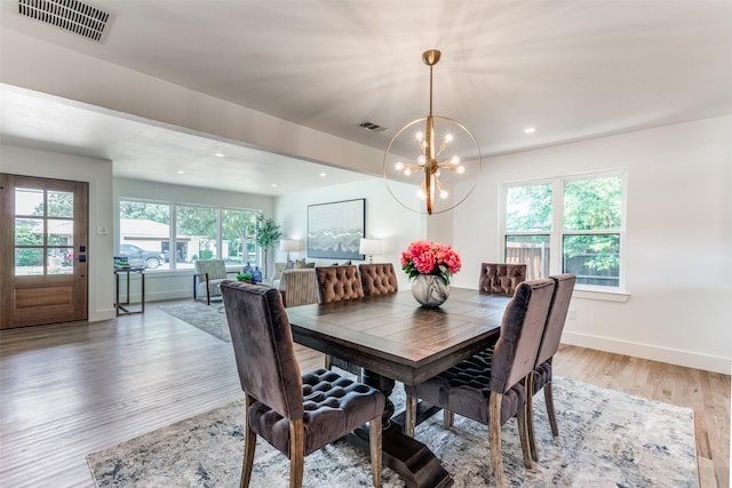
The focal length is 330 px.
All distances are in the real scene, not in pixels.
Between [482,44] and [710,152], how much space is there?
3014 mm

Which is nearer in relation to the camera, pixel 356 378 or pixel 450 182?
pixel 356 378

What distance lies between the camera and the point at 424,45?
81.2 inches

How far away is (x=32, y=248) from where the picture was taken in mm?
4773

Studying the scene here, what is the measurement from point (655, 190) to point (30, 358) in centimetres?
704

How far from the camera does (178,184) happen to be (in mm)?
7238

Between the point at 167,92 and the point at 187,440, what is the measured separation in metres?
2.53

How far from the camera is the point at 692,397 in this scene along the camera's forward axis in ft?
9.13

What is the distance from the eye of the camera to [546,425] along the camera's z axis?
234 cm

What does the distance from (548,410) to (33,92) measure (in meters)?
3.89

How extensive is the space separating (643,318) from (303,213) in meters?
6.60

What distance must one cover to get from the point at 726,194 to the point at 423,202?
321 centimetres

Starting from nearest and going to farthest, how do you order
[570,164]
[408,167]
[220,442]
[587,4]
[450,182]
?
[587,4] < [220,442] < [408,167] < [570,164] < [450,182]

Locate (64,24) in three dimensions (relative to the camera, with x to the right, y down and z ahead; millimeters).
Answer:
(-1731, -1261, 1886)

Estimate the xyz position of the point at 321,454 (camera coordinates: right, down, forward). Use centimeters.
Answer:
(-27, 129, 201)

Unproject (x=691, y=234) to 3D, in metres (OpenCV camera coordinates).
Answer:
(3.36, -0.09, 3.39)

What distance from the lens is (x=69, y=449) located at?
204cm

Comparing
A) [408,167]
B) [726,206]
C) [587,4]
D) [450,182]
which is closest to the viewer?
[587,4]

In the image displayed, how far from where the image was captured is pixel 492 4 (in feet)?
5.61

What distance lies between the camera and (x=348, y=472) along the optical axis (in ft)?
6.07

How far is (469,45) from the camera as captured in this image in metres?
2.06

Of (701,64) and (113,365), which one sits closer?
(701,64)

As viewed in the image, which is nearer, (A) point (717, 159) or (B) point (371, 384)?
(B) point (371, 384)
